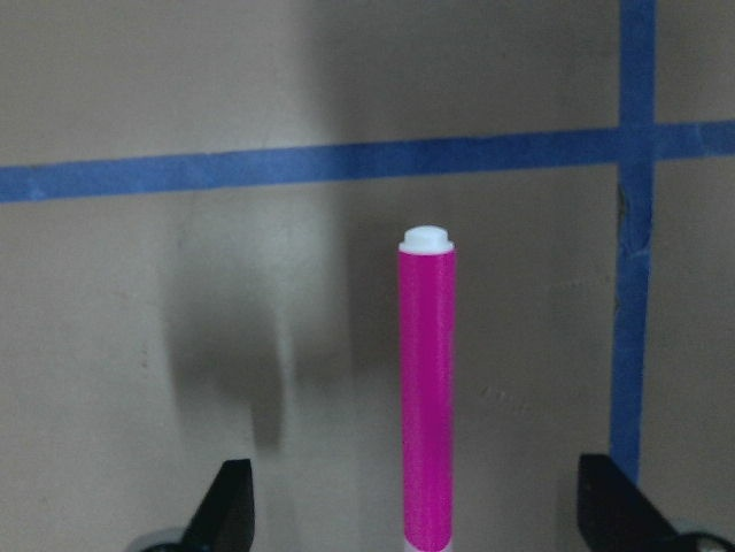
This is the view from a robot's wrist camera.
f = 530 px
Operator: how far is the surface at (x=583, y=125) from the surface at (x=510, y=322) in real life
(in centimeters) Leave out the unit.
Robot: 6
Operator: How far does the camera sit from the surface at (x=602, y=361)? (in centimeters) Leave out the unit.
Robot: 16
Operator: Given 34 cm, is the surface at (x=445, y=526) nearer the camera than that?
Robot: yes
